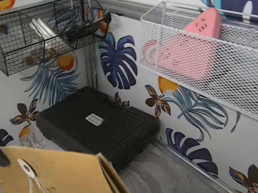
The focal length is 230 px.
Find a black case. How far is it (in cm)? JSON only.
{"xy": [99, 128], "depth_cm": 76.5}
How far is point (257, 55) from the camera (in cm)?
35.1
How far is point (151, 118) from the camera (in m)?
0.786
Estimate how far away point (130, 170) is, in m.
0.724
